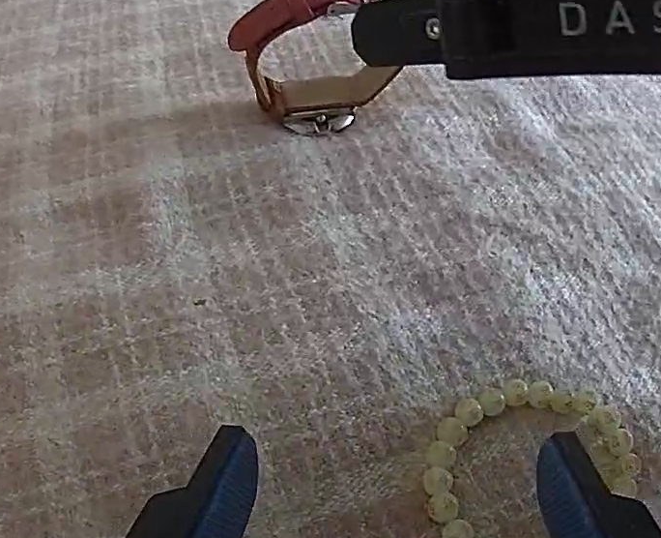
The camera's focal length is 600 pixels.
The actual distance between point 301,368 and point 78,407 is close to 0.06m.
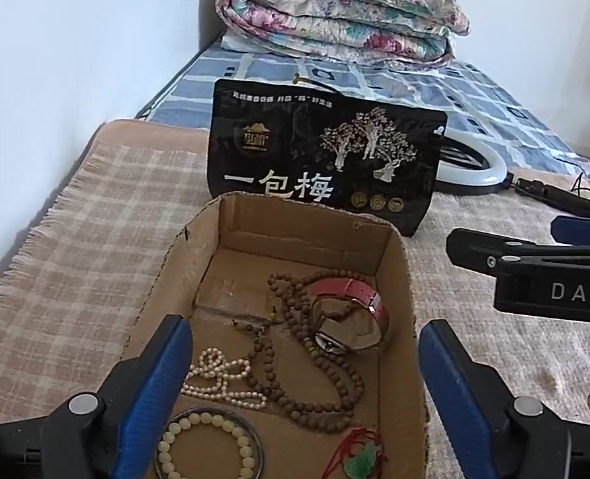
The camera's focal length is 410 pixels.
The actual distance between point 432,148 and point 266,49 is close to 0.84m.
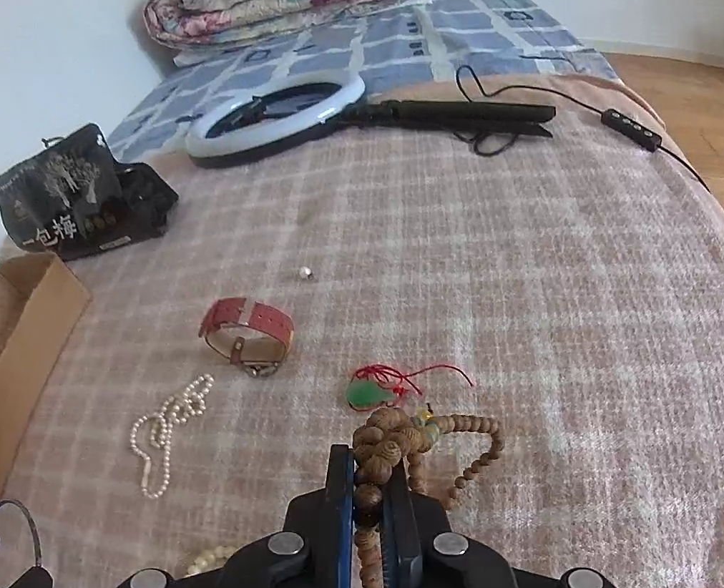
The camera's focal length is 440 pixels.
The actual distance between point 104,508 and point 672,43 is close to 2.05m.
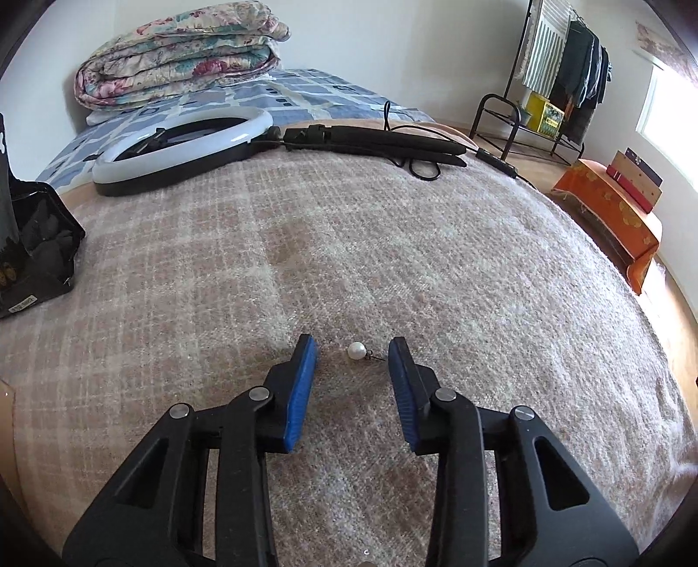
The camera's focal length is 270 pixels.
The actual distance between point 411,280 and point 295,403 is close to 0.11m.
